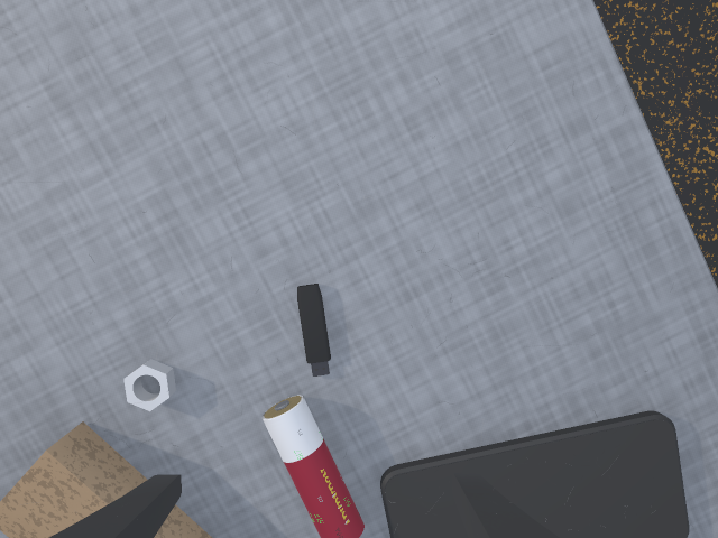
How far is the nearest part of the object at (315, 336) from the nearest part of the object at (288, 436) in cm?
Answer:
1
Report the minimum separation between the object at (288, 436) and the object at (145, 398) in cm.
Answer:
4
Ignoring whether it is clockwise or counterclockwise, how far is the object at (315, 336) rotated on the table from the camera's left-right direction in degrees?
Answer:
82
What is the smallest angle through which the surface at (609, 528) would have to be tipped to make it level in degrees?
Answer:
0
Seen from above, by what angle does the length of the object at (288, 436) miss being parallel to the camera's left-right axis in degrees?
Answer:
66
